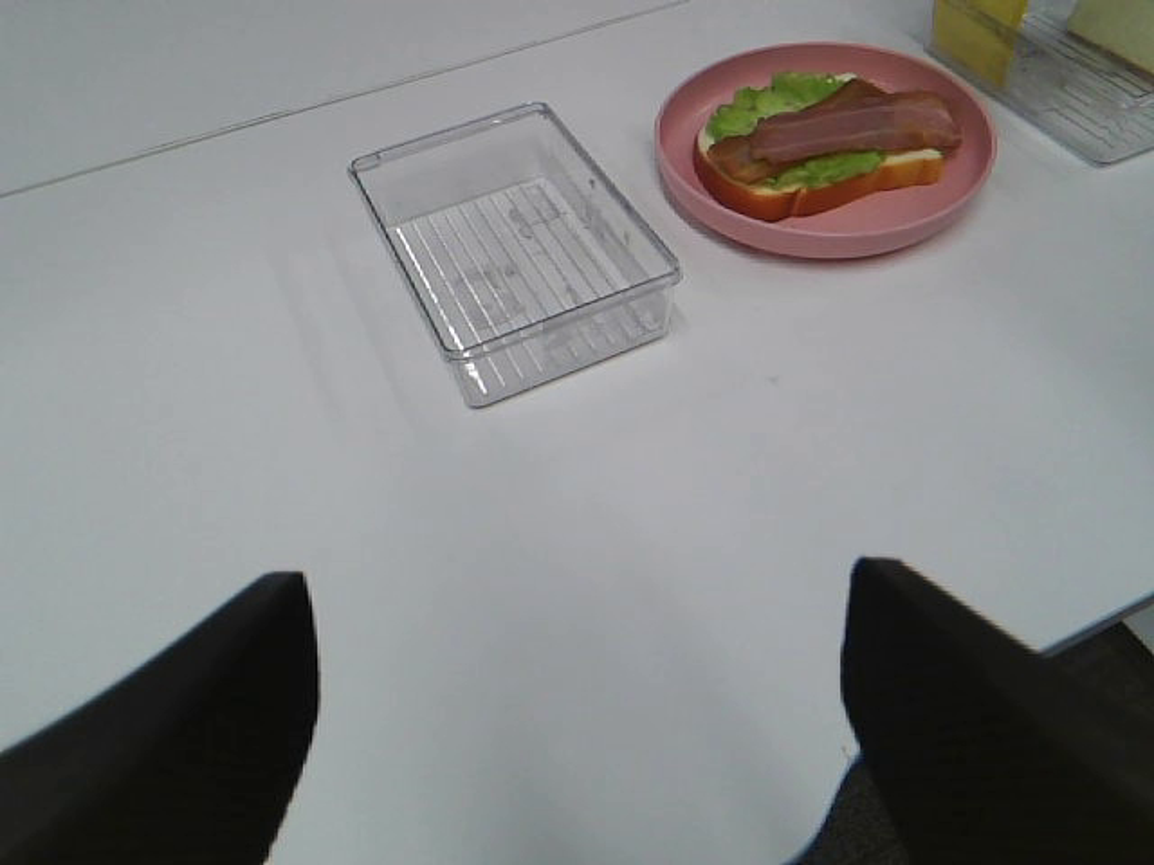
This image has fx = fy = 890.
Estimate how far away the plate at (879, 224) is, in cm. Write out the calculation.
Real size ≈ 20.6 cm
Edges: (657, 151), (996, 151)
Apparent size = 996 − 657 = 339 px
Distance = focal length × real size / apparent size = 890 × 20.6 / 339 = 54.1 cm
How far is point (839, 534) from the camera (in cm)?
40.9
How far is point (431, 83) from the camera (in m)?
0.695
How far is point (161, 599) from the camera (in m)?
0.412
